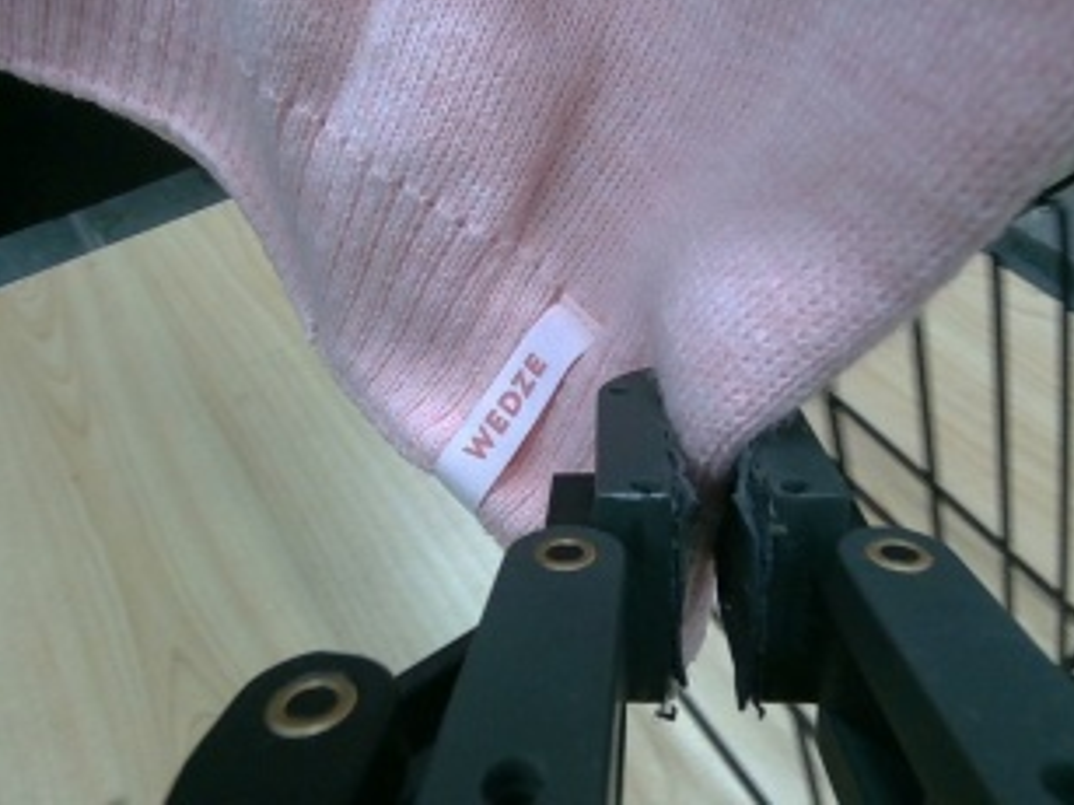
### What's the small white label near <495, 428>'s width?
1.1 cm

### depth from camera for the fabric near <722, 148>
10.1 cm

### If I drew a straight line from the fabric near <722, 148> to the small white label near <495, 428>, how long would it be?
7.3 cm

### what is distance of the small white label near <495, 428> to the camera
14.9 cm

